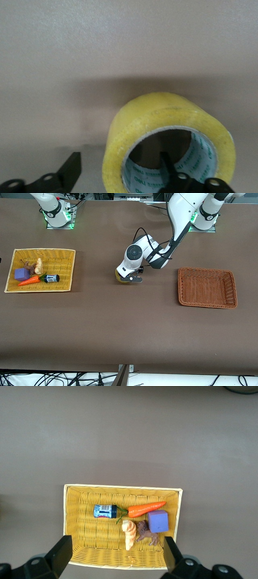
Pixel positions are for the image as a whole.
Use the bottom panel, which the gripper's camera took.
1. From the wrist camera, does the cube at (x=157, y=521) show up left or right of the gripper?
Easy: right.
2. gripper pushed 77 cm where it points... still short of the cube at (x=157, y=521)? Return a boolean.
False
